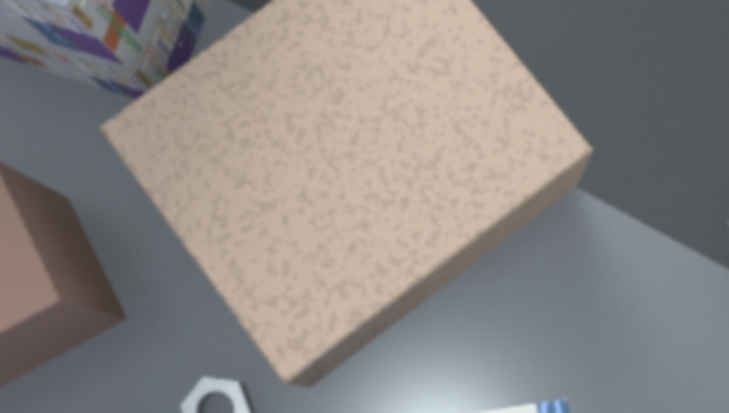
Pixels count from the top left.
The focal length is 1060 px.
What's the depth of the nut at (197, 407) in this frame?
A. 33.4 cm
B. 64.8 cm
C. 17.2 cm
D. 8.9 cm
A. 33.4 cm
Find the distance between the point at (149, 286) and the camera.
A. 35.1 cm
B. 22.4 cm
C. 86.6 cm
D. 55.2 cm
A. 35.1 cm
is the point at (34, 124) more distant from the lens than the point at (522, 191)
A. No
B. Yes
B. Yes
